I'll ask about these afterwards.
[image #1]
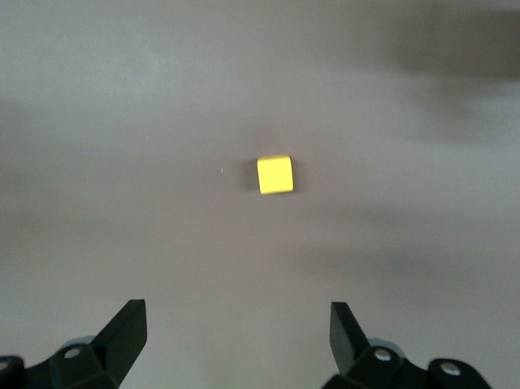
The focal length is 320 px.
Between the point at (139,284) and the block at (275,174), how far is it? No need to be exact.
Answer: 32 cm
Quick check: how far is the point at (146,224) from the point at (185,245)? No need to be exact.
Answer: 8 cm
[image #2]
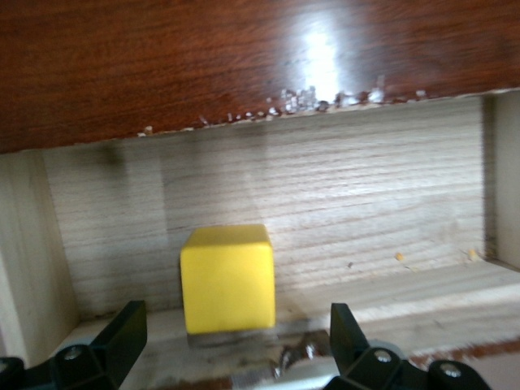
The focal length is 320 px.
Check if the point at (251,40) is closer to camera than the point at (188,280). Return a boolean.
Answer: True
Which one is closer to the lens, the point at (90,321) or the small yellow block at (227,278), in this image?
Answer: The small yellow block at (227,278)
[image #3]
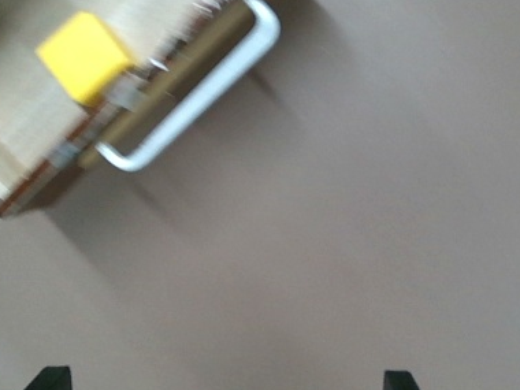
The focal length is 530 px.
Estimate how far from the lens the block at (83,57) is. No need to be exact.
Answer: 39 cm
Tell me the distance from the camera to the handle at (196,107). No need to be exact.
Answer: 39 cm
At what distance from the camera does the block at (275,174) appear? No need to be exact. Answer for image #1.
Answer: 49 cm
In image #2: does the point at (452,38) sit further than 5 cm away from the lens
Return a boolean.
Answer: True
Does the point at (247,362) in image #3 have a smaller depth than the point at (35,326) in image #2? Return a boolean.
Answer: False
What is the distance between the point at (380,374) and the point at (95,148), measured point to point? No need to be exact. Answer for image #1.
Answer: 53 cm
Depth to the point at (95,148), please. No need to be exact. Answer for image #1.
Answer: 51 cm
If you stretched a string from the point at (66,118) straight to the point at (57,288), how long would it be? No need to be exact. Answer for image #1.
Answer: 31 cm
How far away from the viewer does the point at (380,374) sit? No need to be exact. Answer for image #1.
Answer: 10 cm
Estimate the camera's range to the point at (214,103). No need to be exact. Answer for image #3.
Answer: 55 cm
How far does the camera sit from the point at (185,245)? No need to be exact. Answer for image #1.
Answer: 54 cm
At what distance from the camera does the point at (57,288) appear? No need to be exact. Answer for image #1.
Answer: 57 cm
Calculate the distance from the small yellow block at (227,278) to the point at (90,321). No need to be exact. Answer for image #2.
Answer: 11 cm
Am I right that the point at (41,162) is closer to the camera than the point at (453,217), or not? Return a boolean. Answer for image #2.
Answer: True
